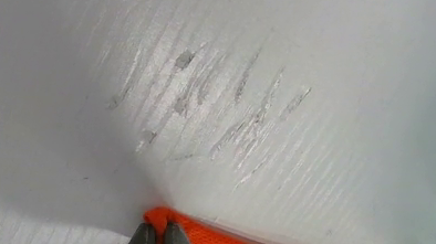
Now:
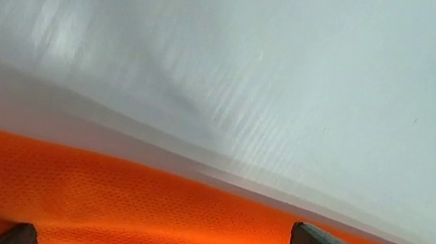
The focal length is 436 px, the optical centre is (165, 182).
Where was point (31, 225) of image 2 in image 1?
moved
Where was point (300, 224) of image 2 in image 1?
on the gripper
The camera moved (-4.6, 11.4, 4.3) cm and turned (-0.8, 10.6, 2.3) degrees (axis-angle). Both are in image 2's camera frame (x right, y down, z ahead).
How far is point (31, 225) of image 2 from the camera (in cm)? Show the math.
Same point in image 1: it moved, so can't triangulate
Depth: about 14.3 cm
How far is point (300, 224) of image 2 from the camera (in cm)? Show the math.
Same point in image 1: it moves with the camera, so can't triangulate
Depth: about 14.2 cm
